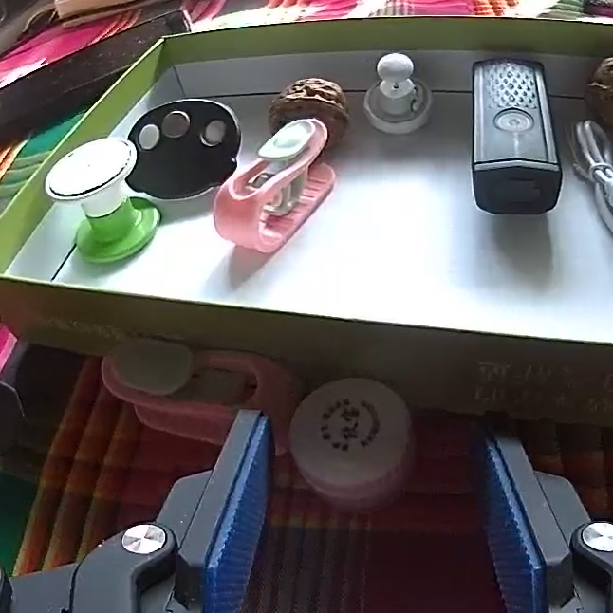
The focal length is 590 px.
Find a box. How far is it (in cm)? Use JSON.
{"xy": [436, 330], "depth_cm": 11.1}
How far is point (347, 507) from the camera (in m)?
0.122
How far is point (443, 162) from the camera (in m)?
0.201
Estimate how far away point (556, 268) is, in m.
0.164
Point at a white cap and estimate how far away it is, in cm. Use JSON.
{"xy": [352, 429], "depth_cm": 12.1}
